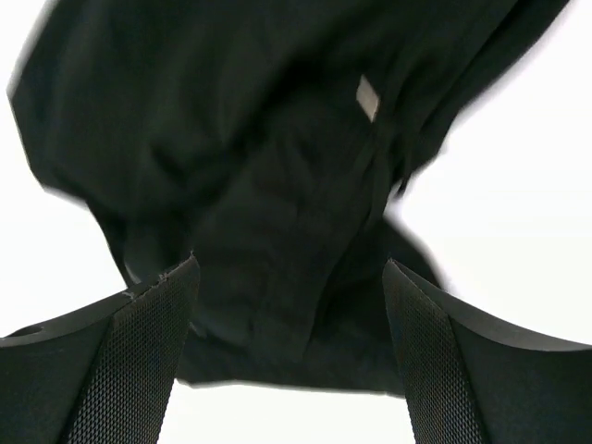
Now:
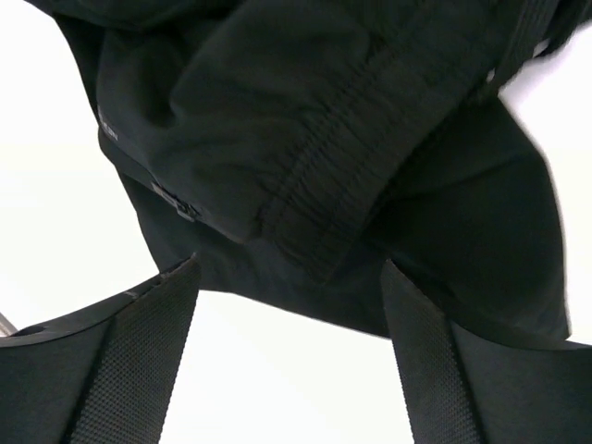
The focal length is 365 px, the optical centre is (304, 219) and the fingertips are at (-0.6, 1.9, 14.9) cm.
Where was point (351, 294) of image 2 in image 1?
[326, 364]
